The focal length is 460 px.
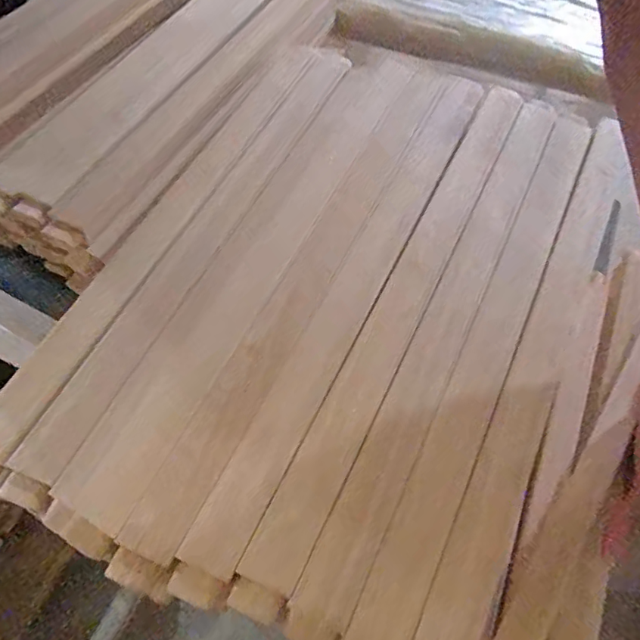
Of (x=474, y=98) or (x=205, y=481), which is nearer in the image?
(x=205, y=481)

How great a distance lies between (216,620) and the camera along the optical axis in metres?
0.96

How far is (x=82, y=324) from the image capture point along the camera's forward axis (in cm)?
29.8

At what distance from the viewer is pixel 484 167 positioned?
1.171 feet

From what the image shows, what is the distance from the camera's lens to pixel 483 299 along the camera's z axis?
1.006ft

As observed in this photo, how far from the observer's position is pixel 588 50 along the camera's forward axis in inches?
22.27

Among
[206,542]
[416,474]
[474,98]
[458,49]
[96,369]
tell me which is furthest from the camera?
[458,49]

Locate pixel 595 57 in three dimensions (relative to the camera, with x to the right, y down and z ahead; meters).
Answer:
(0.322, -0.306, 0.542)

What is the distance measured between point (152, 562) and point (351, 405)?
129 millimetres

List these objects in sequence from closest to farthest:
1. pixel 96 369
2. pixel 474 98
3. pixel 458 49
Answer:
pixel 96 369
pixel 474 98
pixel 458 49

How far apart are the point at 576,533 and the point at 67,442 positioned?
32.3 cm

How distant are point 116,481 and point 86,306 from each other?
0.390 feet

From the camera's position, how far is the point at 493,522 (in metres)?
0.26

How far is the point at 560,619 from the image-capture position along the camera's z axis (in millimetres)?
284

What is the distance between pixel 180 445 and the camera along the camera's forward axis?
25.2 centimetres

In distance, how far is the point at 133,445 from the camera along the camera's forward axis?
260 millimetres

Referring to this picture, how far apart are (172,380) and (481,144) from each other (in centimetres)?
29.0

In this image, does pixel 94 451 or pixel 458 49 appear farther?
pixel 458 49

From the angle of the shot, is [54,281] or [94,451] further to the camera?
[54,281]

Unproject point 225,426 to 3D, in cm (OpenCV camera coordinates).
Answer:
(-5.3, 5.9, 25.7)

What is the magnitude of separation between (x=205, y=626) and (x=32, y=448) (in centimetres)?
89.2

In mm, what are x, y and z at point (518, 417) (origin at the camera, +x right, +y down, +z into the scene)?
(117, 58, 274)

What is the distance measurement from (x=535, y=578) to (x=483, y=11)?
646 millimetres
